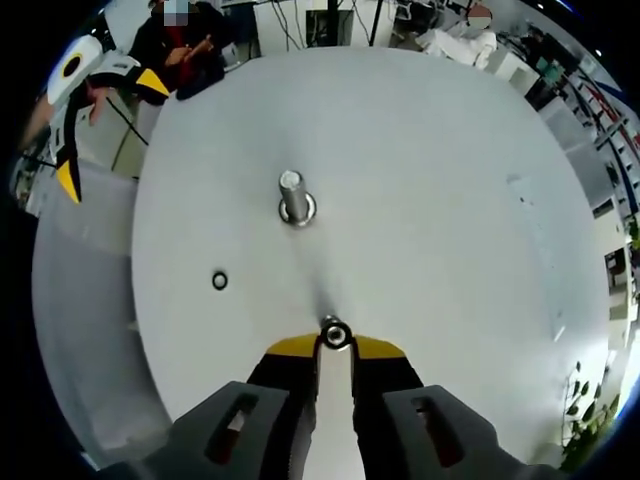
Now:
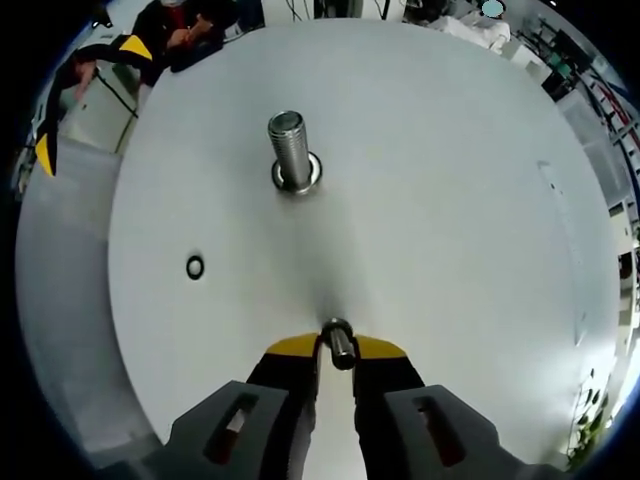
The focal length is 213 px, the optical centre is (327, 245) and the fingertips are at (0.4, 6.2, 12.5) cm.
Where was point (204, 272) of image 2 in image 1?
[228, 284]
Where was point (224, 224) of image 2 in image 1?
[241, 247]
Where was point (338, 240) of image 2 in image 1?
[331, 260]
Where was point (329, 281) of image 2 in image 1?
[326, 291]
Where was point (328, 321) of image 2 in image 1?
[327, 322]
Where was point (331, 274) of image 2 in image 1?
[327, 286]
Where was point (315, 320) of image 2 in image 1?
[316, 322]
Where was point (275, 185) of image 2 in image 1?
[281, 218]
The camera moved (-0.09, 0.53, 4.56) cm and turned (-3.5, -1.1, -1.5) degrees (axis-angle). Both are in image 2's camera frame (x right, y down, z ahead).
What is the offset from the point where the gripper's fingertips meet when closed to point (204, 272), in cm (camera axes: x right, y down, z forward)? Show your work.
Match in image 1: (228, 284)
Lens distortion: too large to triangulate
Depth by eye ~ 13.9 cm
Right of the camera ~ -9.2 cm
Down from the camera ~ 2.0 cm
Offset = (right, down, depth) - fingertips = (-9.2, 2.0, 13.9) - (0.4, 6.2, 12.5) = (-9.6, -4.2, 1.4) cm
Between the fingers? no
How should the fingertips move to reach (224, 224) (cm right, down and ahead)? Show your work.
Match in image 1: (241, 247)
Lens distortion: too large to triangulate
Depth by eye ~ 14.6 cm
Right of the camera ~ -7.7 cm
Down from the camera ~ -1.6 cm
Offset = (right, down, depth) - fingertips = (-7.7, -1.6, 14.6) - (0.4, 6.2, 12.5) = (-8.1, -7.8, 2.1) cm
Between the fingers? no
